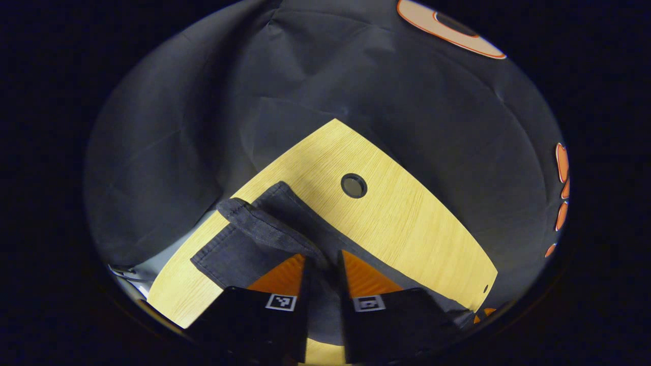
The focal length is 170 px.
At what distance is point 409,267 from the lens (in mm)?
259

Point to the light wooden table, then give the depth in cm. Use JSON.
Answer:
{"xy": [407, 224], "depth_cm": 30.7}

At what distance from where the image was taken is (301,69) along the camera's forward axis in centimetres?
36.0

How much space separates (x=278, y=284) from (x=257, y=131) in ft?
2.016

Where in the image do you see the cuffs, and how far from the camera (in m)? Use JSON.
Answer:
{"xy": [239, 244], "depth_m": 0.195}

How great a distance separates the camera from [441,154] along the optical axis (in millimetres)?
331

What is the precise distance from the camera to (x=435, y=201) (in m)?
0.369

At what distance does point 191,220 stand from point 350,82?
1.027 m

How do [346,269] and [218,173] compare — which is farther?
[218,173]

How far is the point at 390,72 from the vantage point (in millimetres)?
264

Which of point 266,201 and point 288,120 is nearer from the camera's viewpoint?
point 266,201

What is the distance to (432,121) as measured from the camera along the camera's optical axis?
0.291 metres

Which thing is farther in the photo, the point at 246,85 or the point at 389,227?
the point at 246,85

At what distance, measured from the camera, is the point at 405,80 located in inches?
10.23

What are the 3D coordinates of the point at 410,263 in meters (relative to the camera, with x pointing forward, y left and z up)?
(0.265, -0.174, -0.178)

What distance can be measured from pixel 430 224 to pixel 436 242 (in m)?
0.057

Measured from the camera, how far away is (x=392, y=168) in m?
0.372

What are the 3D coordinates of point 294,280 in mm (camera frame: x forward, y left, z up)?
(96, 22, -76)

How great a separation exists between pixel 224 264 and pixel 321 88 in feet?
1.706
